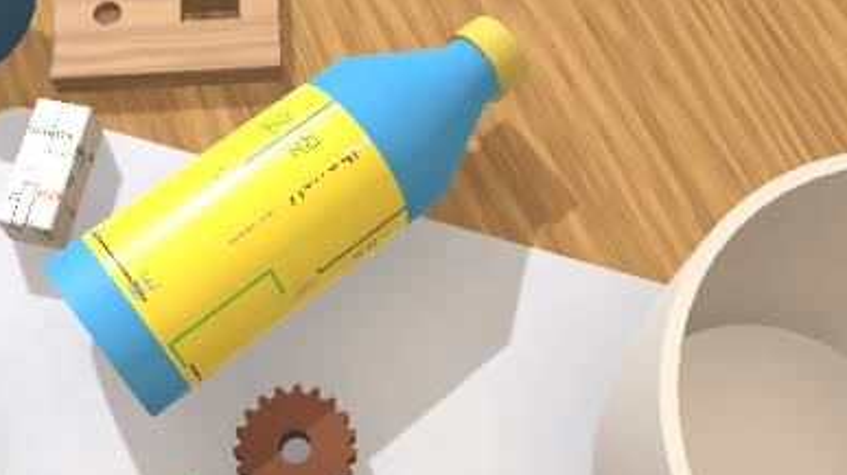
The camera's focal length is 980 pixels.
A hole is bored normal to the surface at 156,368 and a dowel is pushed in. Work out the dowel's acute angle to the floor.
36 deg
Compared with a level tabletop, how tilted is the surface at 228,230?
12 deg
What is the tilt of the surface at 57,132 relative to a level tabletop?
0 deg
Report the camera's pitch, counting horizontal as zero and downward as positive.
69 deg
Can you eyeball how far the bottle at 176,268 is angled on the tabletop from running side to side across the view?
40 deg
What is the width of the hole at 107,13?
0.5 in
